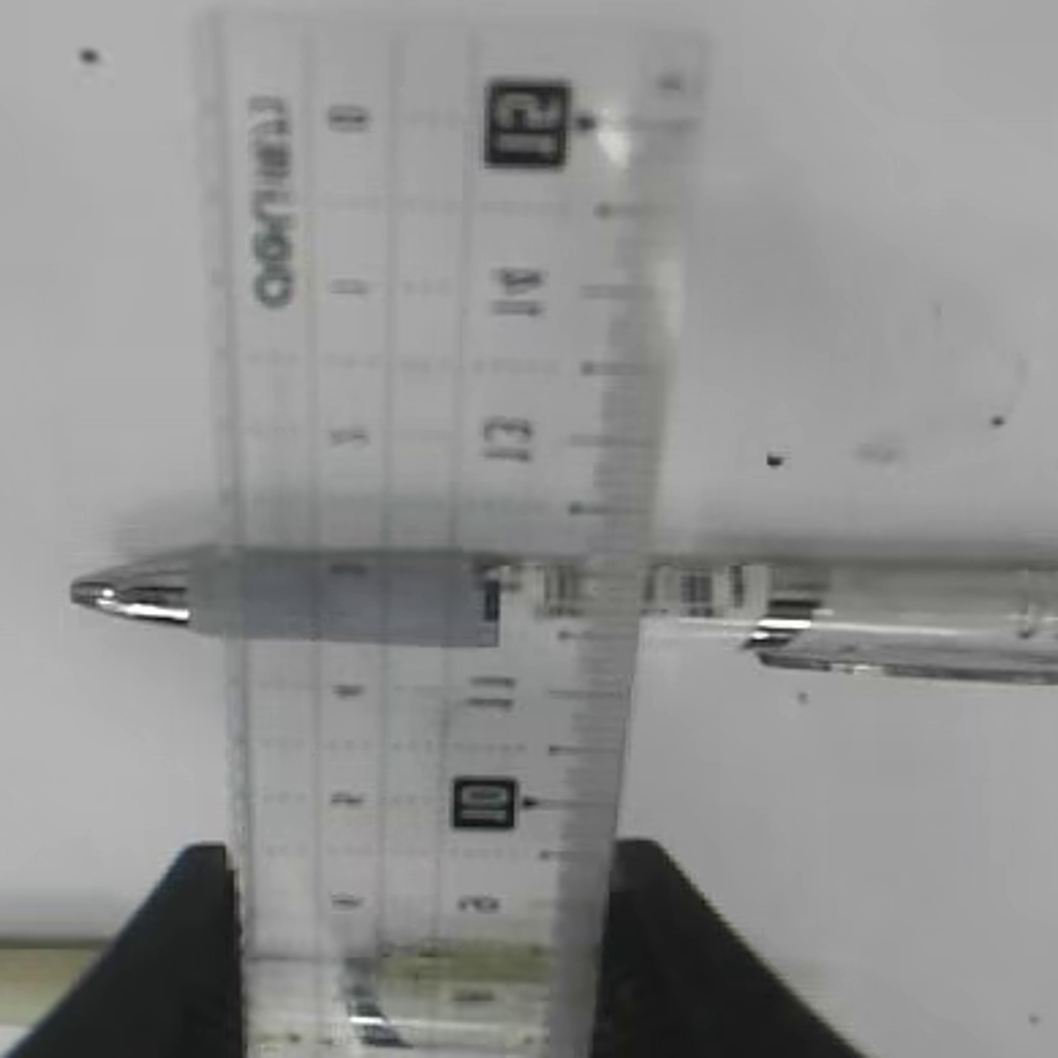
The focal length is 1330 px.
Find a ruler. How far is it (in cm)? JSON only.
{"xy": [447, 202], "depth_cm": 9.2}
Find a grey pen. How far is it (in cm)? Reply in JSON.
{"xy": [893, 618], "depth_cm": 16.8}
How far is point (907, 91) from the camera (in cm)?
15.0
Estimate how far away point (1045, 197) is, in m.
0.154
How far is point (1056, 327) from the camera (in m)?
0.160
